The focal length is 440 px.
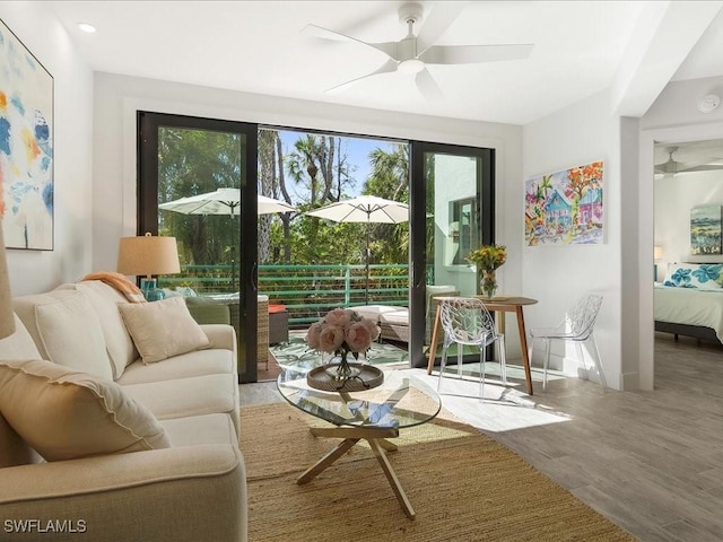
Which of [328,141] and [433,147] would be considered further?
[328,141]

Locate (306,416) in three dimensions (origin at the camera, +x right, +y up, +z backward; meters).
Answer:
(-0.37, -0.97, -2.97)

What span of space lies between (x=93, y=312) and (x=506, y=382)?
3.16 metres

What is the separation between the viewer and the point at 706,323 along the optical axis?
5340 millimetres

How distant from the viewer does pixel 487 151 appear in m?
4.65

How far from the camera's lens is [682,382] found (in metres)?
3.87

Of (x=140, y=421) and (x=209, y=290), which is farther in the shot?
(x=209, y=290)

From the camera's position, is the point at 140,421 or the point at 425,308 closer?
the point at 140,421

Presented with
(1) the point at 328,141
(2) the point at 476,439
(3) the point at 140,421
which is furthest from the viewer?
(1) the point at 328,141

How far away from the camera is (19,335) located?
4.46 feet

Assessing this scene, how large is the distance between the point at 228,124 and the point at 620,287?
3.50 m

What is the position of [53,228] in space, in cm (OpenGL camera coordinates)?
(-177, 24, -255)

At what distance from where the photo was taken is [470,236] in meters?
4.65

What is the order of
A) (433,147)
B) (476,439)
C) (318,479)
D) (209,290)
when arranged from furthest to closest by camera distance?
(433,147), (209,290), (476,439), (318,479)

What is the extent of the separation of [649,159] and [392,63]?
2344 millimetres

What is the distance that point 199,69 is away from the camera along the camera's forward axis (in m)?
3.33

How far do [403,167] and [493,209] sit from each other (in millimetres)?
3436

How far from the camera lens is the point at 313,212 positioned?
6410 millimetres

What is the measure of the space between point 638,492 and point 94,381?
88.4 inches

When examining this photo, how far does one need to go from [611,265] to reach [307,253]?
4899mm

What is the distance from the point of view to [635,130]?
3615 mm

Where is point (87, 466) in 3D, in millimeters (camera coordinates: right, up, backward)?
(-583, -417, -942)

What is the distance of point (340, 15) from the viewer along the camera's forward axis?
259 centimetres
